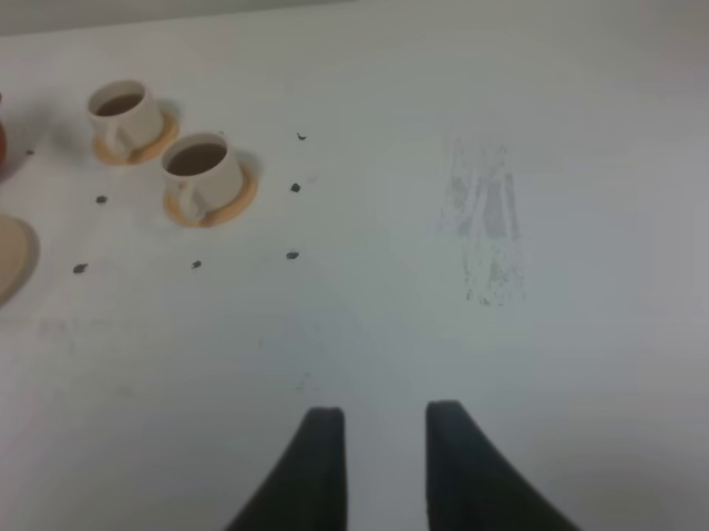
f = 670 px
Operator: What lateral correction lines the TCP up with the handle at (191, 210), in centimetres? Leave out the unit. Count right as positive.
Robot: -12.4
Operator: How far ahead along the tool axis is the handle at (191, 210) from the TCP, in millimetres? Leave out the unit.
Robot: 380
